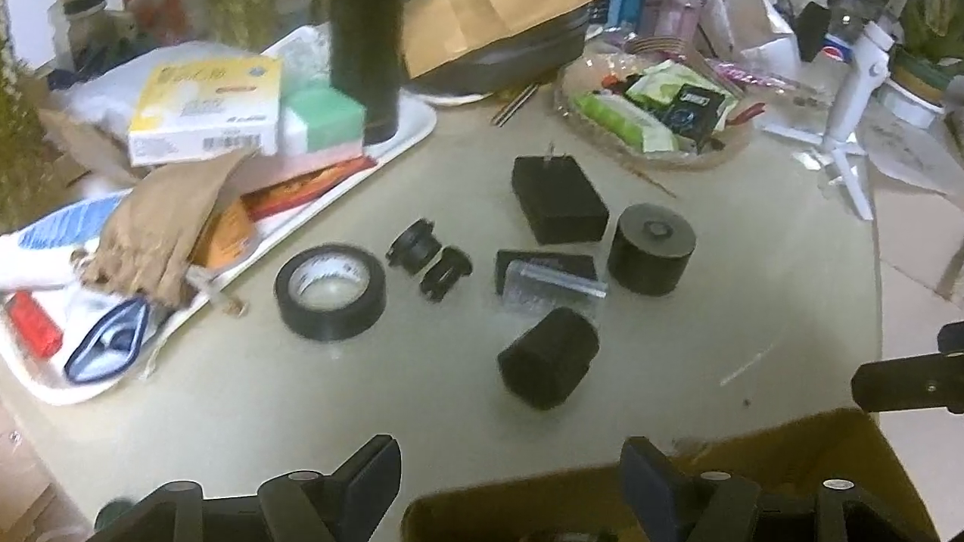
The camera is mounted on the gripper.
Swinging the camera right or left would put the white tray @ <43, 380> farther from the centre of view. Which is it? right
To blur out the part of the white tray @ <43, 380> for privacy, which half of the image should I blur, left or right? left
